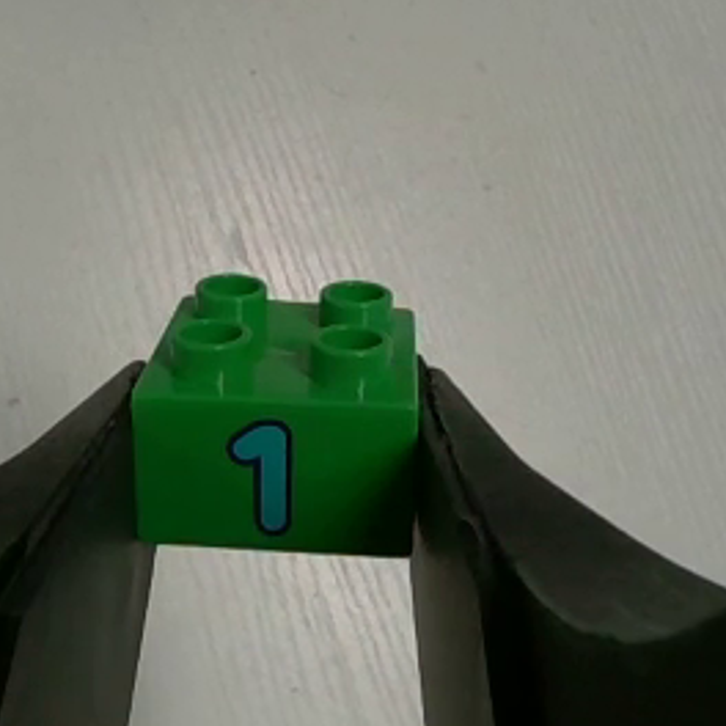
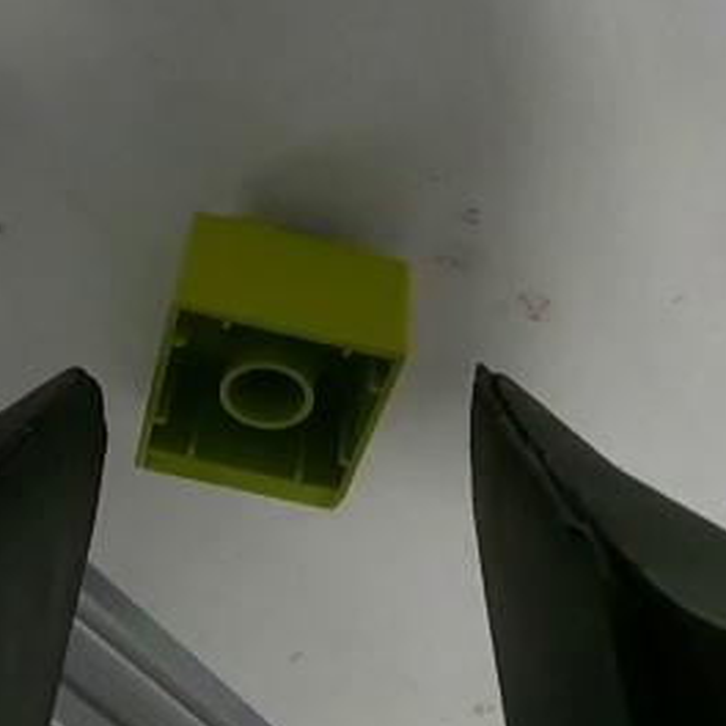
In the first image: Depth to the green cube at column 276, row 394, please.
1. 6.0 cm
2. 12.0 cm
2
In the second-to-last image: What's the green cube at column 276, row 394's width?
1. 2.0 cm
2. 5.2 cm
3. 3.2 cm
3
